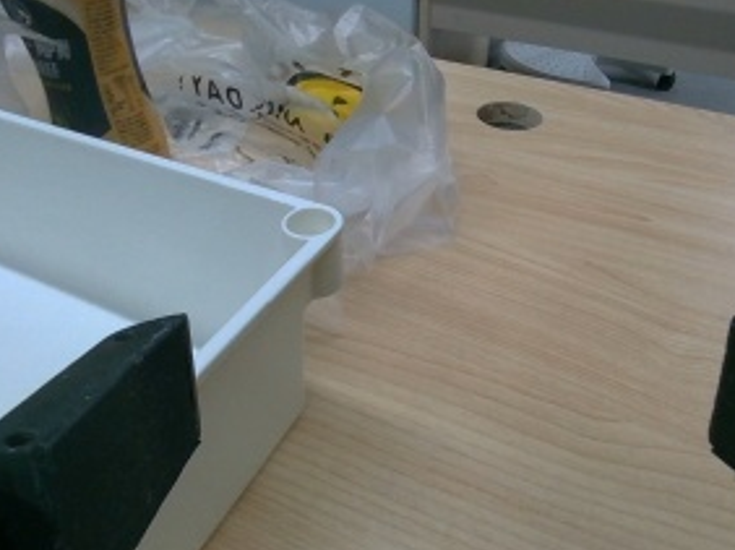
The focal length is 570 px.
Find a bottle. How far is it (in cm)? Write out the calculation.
Pixel: (84, 58)
Endpoints: (42, 84), (135, 55)
Size in the image = √((135 − 42)² + (84 − 55)²) = 97 px
Actual size ≈ 5.0 cm
Depth = focal length × actual size / size in the image = 570 × 5.0 / 97 = 29.4 cm
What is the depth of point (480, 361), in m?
0.245
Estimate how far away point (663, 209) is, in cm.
33.6
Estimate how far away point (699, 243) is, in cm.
31.2
